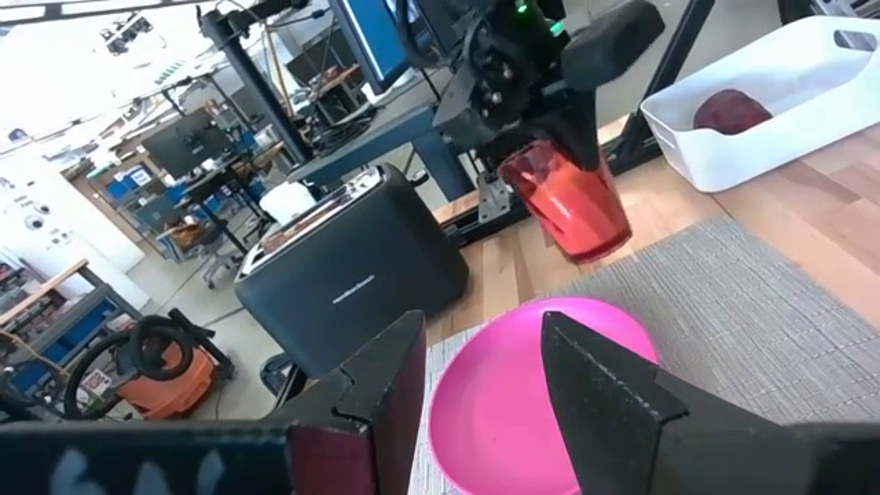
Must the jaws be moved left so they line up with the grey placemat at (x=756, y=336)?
Nope
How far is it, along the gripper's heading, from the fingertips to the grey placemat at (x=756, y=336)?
About 0.187m.
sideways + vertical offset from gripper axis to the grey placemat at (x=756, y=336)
0.218m to the right, 0.113m down.
